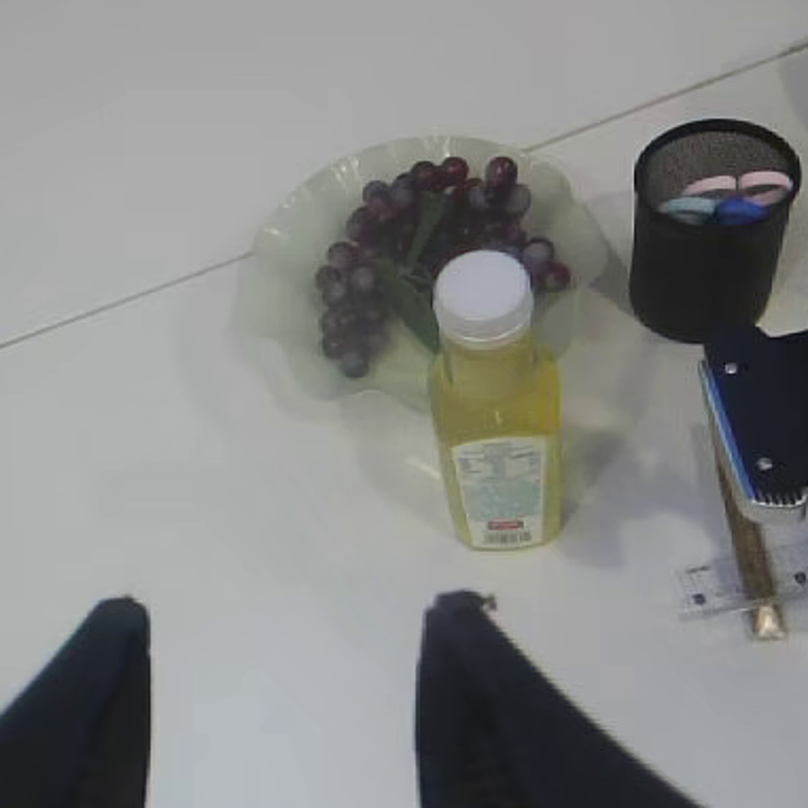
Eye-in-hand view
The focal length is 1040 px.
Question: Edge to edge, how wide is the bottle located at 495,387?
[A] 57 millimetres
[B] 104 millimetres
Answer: [A] 57 millimetres

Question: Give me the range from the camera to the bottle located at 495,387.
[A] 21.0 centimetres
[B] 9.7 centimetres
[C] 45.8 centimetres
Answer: [C] 45.8 centimetres

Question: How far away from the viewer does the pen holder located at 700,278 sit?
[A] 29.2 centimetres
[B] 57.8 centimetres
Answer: [B] 57.8 centimetres

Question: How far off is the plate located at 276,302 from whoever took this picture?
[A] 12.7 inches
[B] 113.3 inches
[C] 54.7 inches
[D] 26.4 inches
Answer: [D] 26.4 inches

